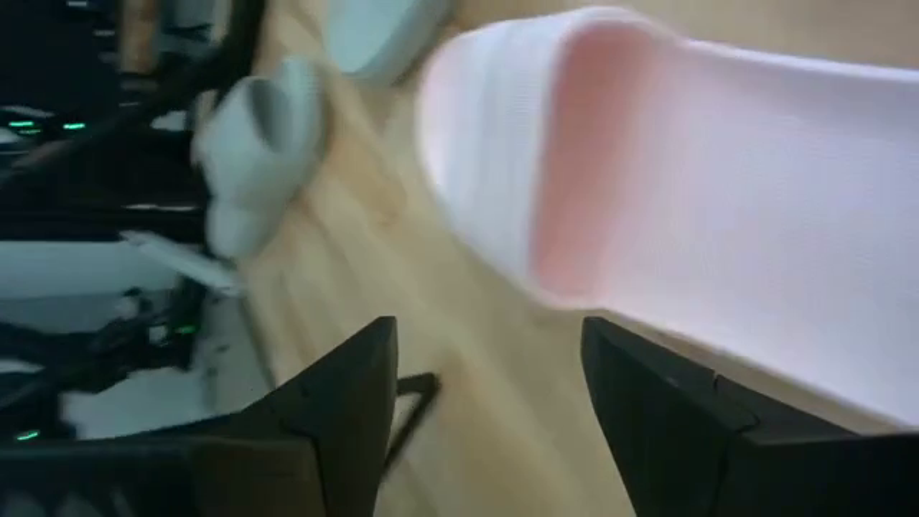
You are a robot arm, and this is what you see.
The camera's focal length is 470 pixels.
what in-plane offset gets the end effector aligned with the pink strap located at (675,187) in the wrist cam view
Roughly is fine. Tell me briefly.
Translate 7 cm to the right and 2 cm up.
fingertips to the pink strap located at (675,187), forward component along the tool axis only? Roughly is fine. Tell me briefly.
Looks like 7 cm.
